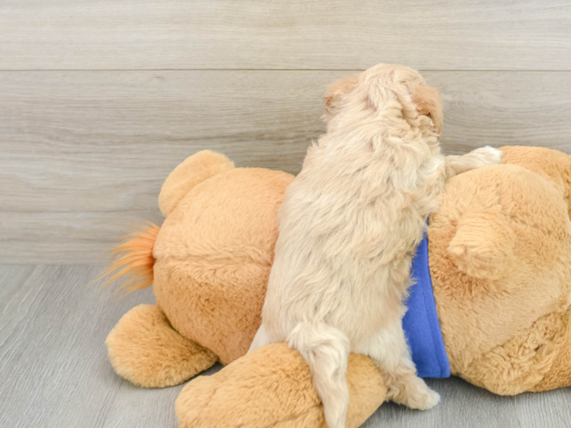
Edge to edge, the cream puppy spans 11.3 cm.
